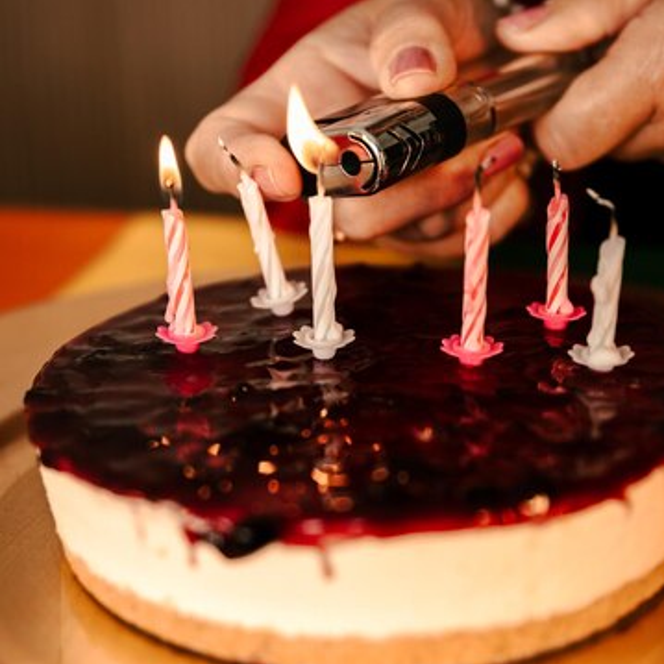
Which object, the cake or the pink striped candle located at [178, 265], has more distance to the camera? The pink striped candle
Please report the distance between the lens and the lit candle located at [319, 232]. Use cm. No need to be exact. 61 cm
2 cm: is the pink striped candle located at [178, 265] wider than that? No
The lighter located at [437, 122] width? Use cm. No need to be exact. 2 cm
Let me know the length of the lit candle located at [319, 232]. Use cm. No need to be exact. 8 cm
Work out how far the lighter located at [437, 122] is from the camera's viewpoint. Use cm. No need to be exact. 64 cm
